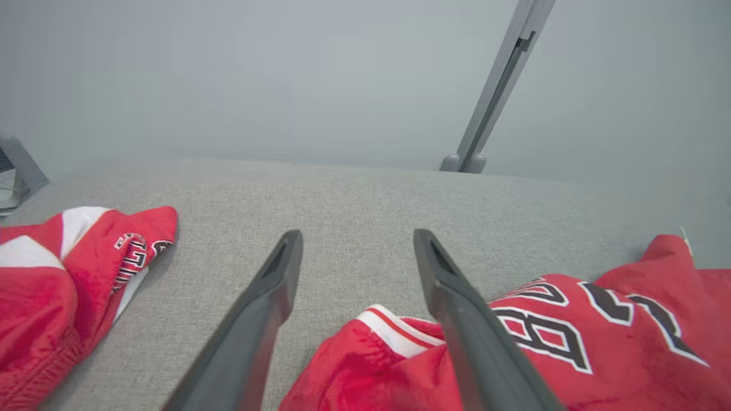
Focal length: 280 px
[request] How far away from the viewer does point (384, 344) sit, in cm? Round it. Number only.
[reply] 17
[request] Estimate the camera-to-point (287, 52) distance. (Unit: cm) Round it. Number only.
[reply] 48
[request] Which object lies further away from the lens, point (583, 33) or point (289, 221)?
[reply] point (583, 33)
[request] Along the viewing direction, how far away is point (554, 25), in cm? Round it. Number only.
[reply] 49
